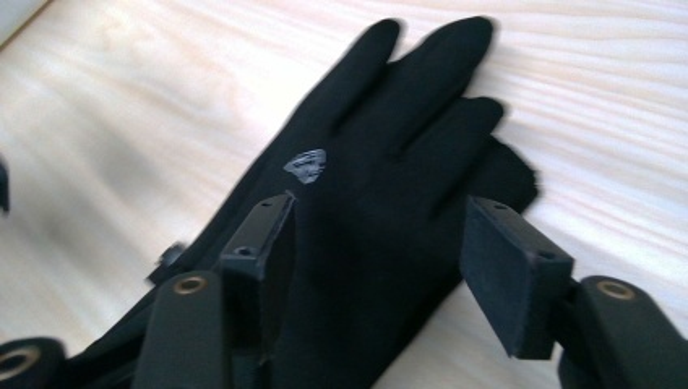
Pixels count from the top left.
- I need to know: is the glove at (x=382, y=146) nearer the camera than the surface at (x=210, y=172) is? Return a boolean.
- true
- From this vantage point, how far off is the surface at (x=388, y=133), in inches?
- It's roughly 6.1 inches from the lens.
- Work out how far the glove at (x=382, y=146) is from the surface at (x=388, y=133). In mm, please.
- Around 7 millimetres.
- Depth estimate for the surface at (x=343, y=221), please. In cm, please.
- Its depth is about 14.6 centimetres.
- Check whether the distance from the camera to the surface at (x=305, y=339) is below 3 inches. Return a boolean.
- false
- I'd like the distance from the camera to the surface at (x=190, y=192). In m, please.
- The camera is 0.188 metres from the surface at (x=190, y=192).
